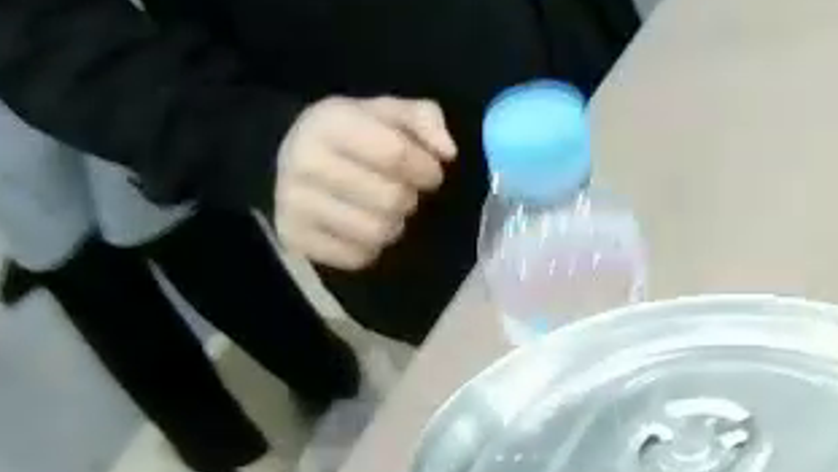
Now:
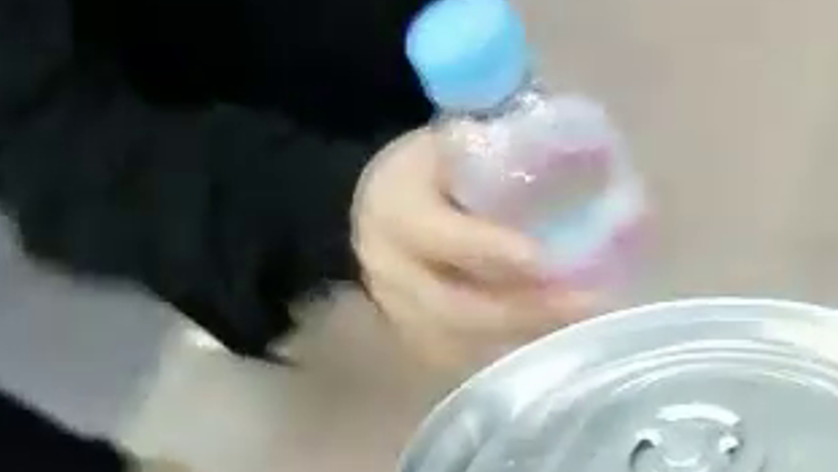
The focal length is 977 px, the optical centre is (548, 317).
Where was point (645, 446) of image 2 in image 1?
moved
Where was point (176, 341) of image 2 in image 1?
[134, 448]
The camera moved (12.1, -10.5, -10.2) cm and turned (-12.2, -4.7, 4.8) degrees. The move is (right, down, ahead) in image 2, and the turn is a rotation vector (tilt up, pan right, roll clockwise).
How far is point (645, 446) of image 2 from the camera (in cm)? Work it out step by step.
In image 1: it moved, so can't triangulate
Depth: about 11.3 cm
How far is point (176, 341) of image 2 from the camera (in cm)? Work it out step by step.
In image 1: (134, 448)
Lens distortion: too large to triangulate
Depth: about 171.9 cm
